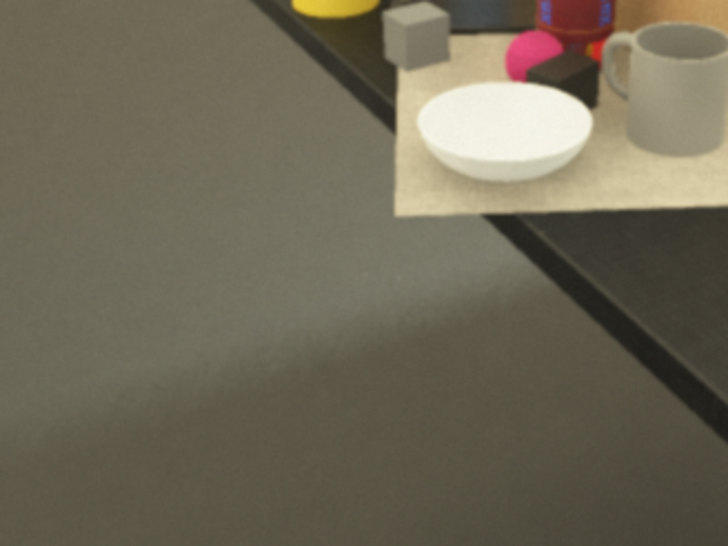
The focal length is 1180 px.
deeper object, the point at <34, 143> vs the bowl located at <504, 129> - The point at <34, 143>
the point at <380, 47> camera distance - 104.0 cm
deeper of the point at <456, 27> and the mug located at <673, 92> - The point at <456, 27>
